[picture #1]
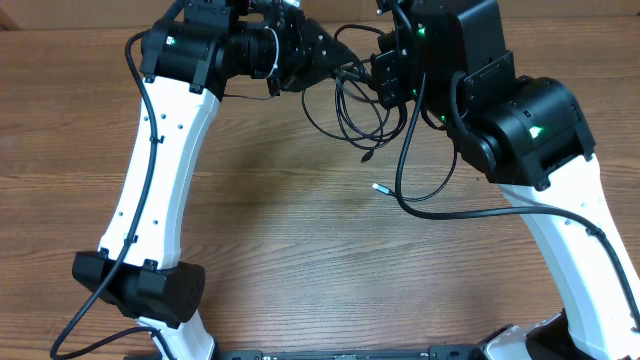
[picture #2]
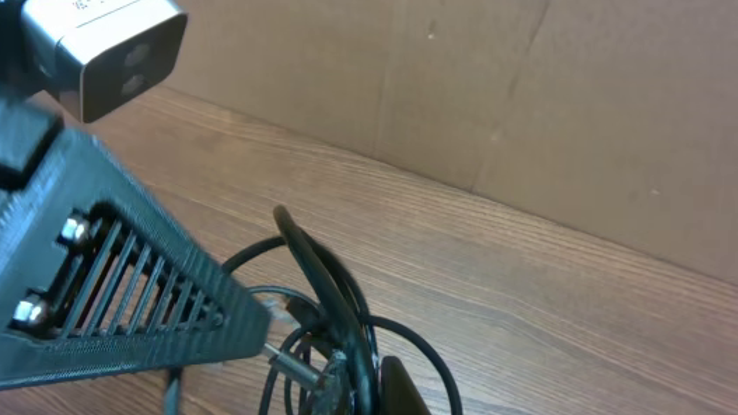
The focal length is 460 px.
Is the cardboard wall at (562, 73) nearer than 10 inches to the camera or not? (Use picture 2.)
no
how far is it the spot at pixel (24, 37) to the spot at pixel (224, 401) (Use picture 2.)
about 17 inches
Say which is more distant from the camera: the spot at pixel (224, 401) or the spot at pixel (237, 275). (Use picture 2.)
the spot at pixel (237, 275)
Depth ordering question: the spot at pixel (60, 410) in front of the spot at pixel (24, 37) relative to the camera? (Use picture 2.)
no
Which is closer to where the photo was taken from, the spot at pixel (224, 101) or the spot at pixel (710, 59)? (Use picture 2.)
the spot at pixel (710, 59)
